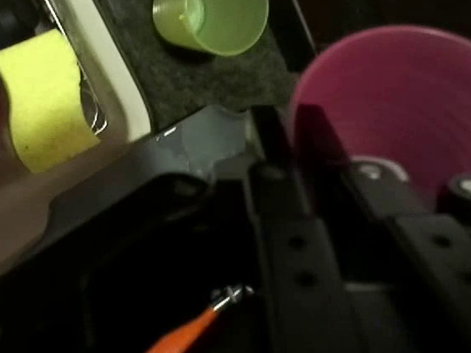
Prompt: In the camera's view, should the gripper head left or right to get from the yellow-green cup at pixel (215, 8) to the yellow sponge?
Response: left

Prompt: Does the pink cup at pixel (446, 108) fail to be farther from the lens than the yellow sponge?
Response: yes

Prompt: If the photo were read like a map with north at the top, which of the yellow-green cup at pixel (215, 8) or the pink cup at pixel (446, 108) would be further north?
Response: the yellow-green cup

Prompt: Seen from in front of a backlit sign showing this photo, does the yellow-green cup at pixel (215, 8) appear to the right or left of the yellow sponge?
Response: right

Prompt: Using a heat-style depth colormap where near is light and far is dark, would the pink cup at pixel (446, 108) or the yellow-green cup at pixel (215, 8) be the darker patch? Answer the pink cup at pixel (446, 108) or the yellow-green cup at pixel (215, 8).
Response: the yellow-green cup

